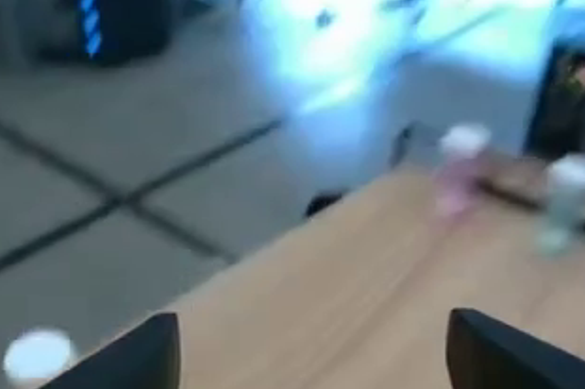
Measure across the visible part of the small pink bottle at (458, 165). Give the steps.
Actual size: about 6.7 cm
Endpoints: (446, 218), (468, 126)
Apparent size = sqrt((468 - 446)^2 + (218 - 126)^2) = 95 px
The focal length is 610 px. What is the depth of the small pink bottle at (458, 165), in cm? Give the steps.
Distance = focal length * actual size / apparent size = 610 * 6.7 / 95 = 43.0 cm
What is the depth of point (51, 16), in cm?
321.7
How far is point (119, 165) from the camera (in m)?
2.48
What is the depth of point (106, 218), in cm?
217.7
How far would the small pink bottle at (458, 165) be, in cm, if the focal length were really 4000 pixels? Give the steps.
Distance = focal length * actual size / apparent size = 4000 * 6.7 / 95 = 282.1 cm
